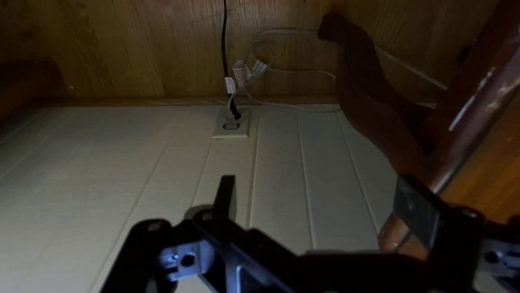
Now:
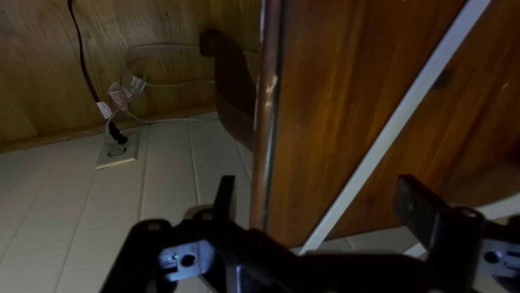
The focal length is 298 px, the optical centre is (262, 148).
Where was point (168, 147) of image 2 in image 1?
[278, 131]
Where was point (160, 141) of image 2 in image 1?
[270, 123]
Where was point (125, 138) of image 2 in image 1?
[239, 114]
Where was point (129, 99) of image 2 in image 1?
[248, 78]
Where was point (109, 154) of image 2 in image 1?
[224, 127]
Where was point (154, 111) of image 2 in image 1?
[266, 93]
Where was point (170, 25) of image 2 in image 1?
[305, 12]
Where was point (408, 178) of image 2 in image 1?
on the gripper
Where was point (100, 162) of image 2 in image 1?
[216, 133]
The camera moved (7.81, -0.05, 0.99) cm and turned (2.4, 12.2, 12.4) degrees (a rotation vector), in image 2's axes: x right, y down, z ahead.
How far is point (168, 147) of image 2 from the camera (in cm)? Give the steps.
Same point in image 1: (278, 131)
Lens distortion: small
Corrected for the turn = (278, 131) rotated by (-2.4, -12.2, -12.4) degrees = (212, 147)
Shift in x = 212 - 168 = 44 px
Pixels from centre = 212 - 262 = -50 px
Depth = (focal length * move right - pixels from centre * move ahead) / shift = (298 * 7.81 - (-50) * 0.99) / 44 = (2327.38 - (-49.5)) / 44 = 2376.88 / 44 = 54.0 cm
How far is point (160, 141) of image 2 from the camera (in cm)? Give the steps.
Same point in image 1: (270, 123)
Lens distortion: small
Corrected for the turn = (270, 123) rotated by (-2.4, -12.2, -12.4) degrees = (202, 141)
Shift in x = 202 - 160 = 42 px
Pixels from centre = 202 - 262 = -60 px
Depth = (focal length * move right - pixels from centre * move ahead) / shift = (298 * 7.81 - (-60) * 0.99) / 42 = (2327.38 - (-59.4)) / 42 = 2386.78 / 42 = 56.8 cm
